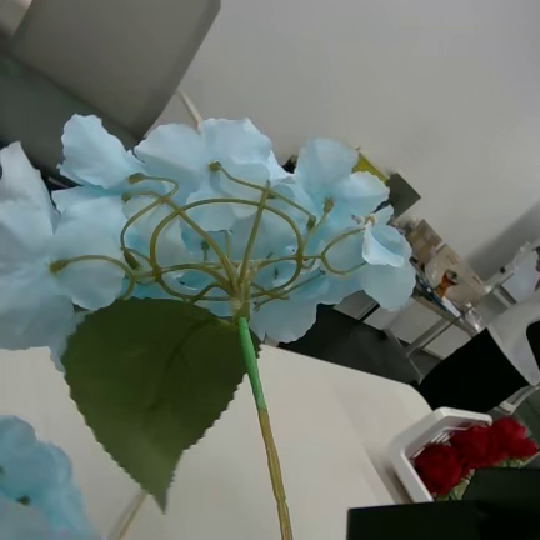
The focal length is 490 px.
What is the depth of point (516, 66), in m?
2.411
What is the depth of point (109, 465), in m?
0.372
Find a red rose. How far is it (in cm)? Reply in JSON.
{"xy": [440, 469], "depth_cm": 72.2}
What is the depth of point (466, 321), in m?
2.868
